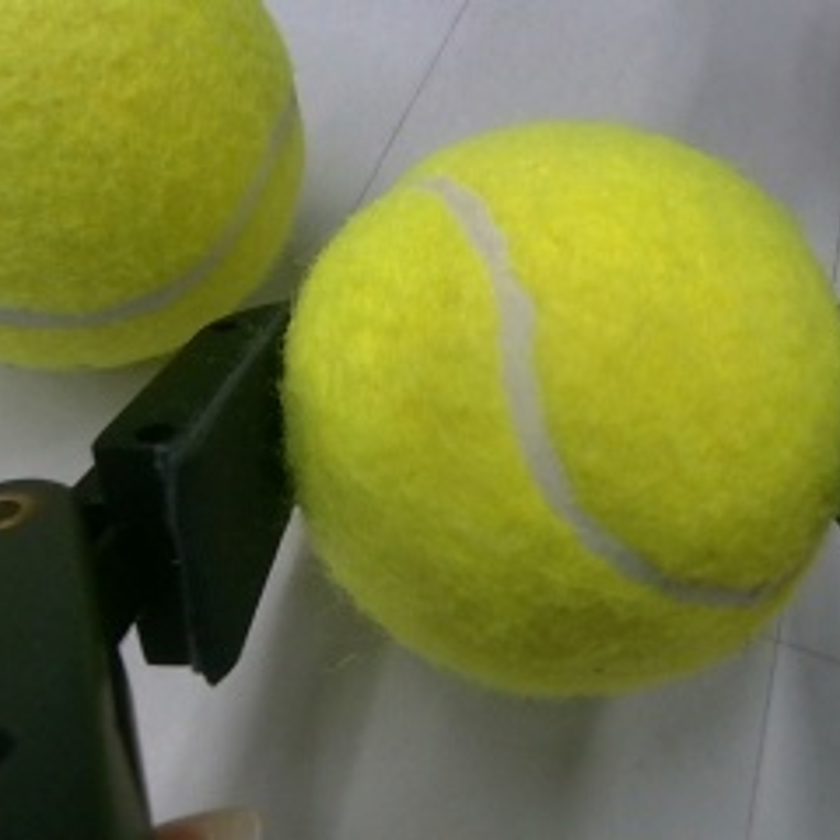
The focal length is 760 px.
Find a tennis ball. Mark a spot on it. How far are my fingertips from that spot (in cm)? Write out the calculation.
Where the fingertips would meet: at (540, 387), depth: about 10.8 cm
Tennis ball: at (572, 383), depth: about 6.0 cm
Ahead = object depth - fingertip depth = 6.0 - 10.8 = -4.8 cm
Right of the fingertips: about 0.0 cm
Down from the fingertips: about 0.2 cm
Distance = sqrt(ahead^2 + right^2 + down^2) = sqrt((-4.8)^2 + 0.0^2 + 0.2^2) = 4.8 cm
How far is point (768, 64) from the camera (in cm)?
17.8
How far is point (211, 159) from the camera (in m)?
0.09
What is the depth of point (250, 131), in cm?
9.3
